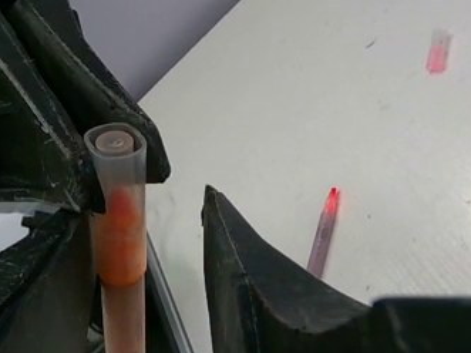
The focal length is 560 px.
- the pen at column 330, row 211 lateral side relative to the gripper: Right.
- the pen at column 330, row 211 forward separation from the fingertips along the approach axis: 17.8 cm.
